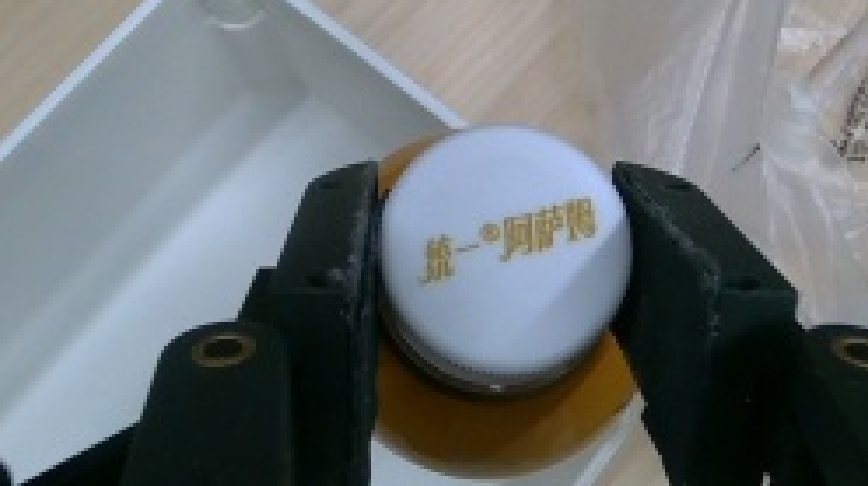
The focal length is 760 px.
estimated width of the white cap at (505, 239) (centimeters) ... 3.0
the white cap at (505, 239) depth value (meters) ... 0.092
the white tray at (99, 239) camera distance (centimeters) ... 30.3
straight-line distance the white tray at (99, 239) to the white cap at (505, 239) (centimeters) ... 25.5
